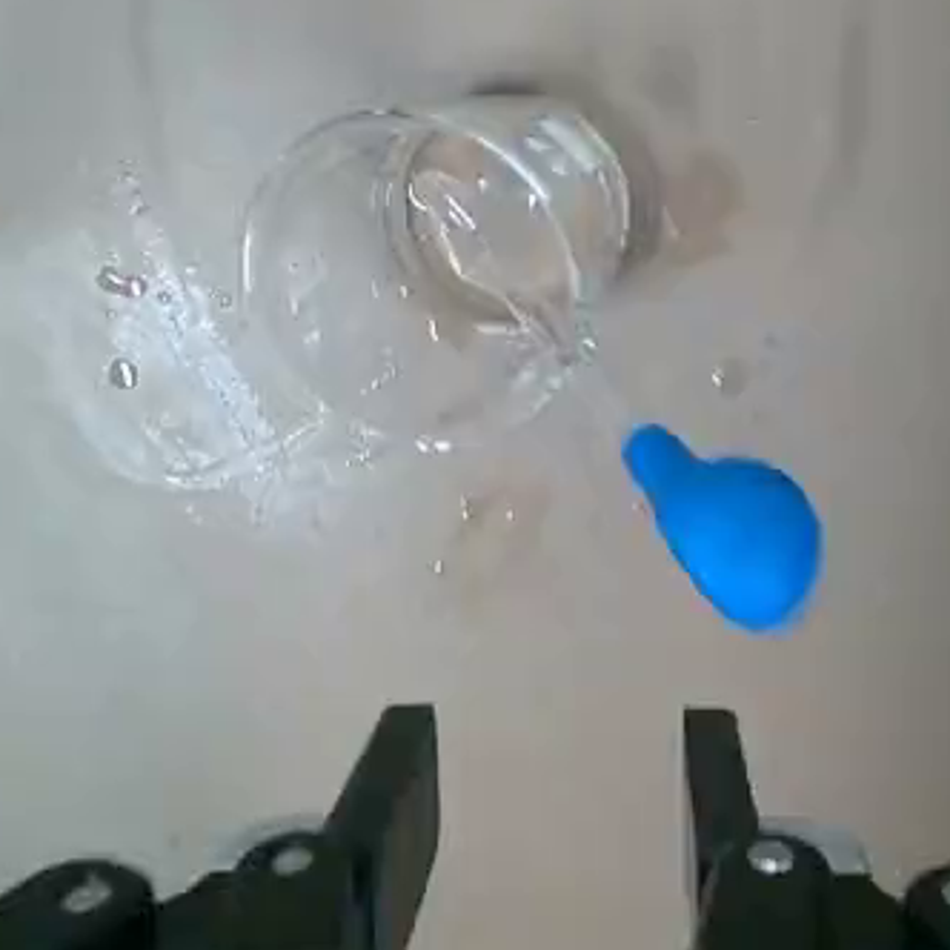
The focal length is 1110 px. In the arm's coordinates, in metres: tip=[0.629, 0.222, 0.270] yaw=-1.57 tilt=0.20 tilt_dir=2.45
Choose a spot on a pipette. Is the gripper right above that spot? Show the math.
Pipette: at (725, 530)
Going straight down, the gripper lands at: (653, 468)
Offset right in the image ≈ 0.020 m
Offset up in the image ≈ 0.009 m (measured parallel to the ground, though from here the point appears below the landing spot)
Image right, in the arm's axes = (cos(yaw), sin(yaw)) = (cos(-1.57), sin(-1.57)) = (0.001, -1.000)
Image up, in the arm's axes = (-sin(yaw), cos(yaw)) = (1.000, 0.001)
Move = offset right × image right + offset up × image up = 0.020 × (0.001, -1.000) + 0.009 × (1.000, 0.001) = (0.009, -0.020) m
Target = tip + move = (0.629, 0.222) + (0.009, -0.020) = (0.638, 0.202) m
Length of the move = √(0.009² + (-0.020)²) = 0.022 m
Lined up (within 0.02 m)? 0.022 ≥ 0.02, so no
